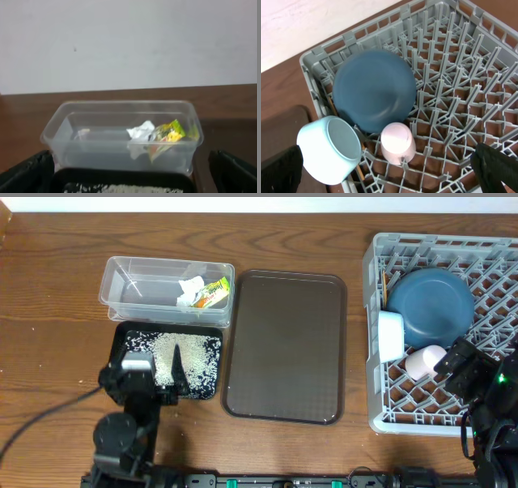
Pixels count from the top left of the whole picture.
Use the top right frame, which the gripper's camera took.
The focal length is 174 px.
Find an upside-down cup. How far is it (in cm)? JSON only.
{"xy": [398, 142], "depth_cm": 30.6}
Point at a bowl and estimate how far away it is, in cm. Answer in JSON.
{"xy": [330, 150], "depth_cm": 25.9}
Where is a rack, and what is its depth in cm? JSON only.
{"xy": [386, 177], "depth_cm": 37.7}
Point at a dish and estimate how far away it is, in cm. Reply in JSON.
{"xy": [374, 90], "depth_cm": 36.0}
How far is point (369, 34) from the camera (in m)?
0.527
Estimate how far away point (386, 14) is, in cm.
51.0
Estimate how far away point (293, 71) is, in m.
0.581
